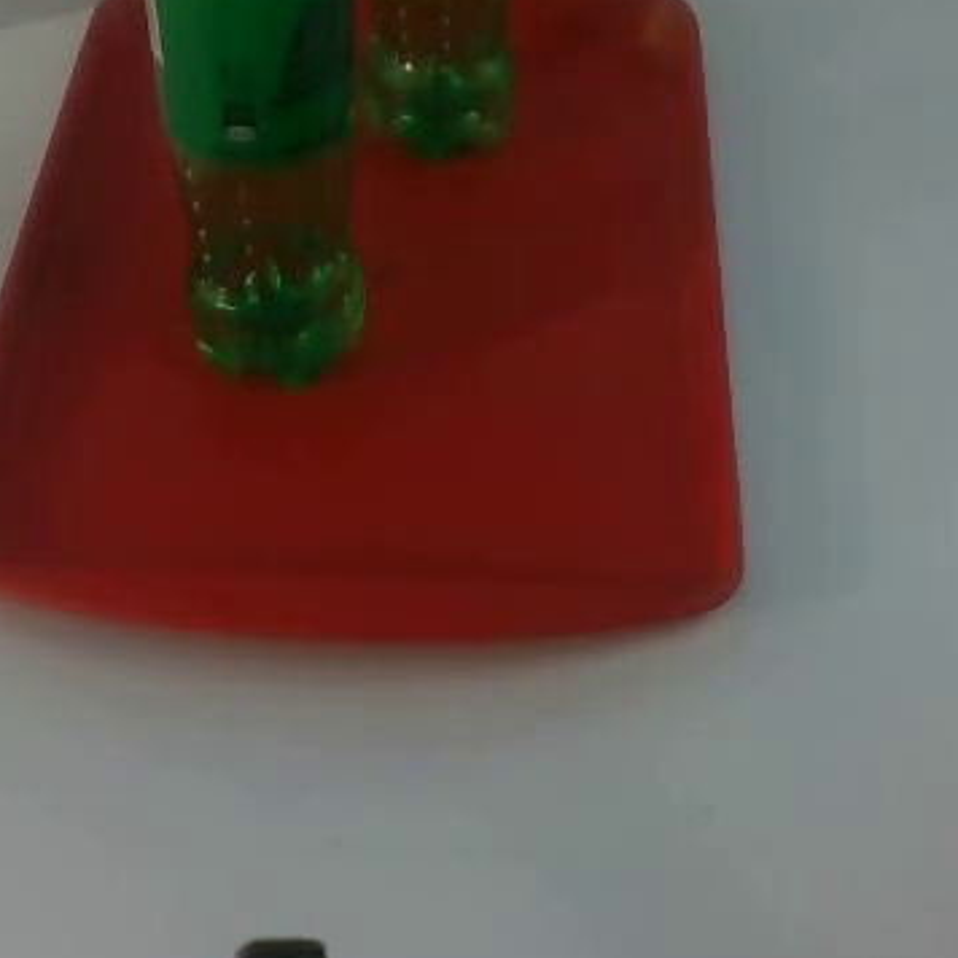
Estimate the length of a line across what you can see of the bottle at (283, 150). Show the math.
Actual size ≈ 5.4 cm
Opposite edges: (176, 155), (351, 148)
Apparent size = √((351 - 176)² + (155 - 148)²) = 175 px
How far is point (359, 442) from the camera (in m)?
0.554
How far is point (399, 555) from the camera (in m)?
0.521
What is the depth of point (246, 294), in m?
0.548
